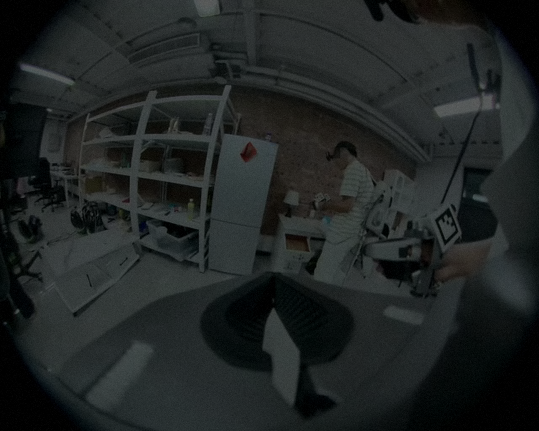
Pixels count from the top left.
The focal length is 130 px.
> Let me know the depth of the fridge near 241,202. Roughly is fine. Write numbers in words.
one hundred twenty-three centimetres
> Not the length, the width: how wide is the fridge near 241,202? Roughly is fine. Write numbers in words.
fifty-four centimetres
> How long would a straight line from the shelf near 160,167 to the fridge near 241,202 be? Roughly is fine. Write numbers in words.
one hundred fifty-three centimetres
